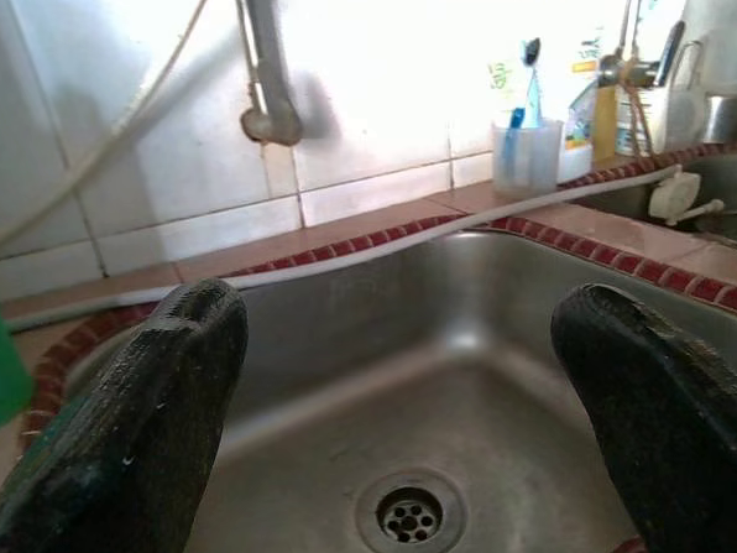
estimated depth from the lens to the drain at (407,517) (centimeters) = 39
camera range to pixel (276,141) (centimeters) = 41
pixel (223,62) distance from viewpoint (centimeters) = 43
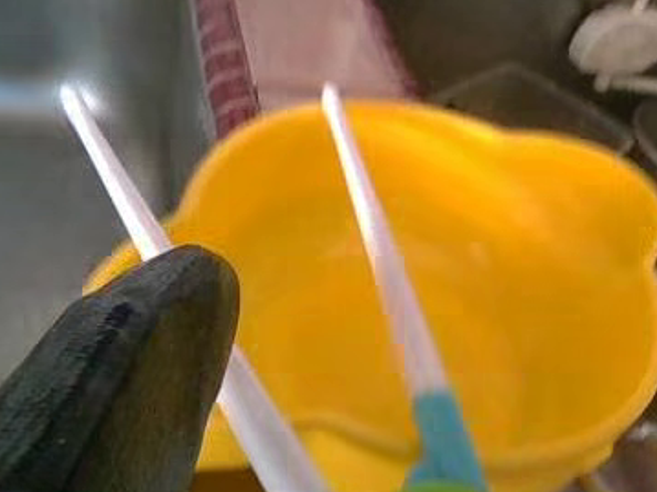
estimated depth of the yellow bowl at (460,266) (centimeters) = 21
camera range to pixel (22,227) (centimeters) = 42
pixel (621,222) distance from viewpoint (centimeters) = 19
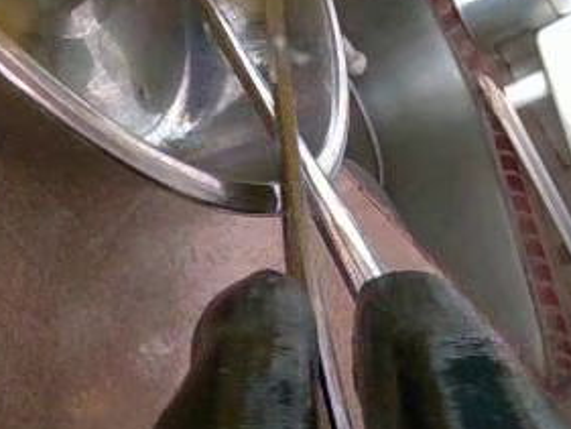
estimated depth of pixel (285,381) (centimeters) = 7
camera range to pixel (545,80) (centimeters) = 64
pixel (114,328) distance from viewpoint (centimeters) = 13
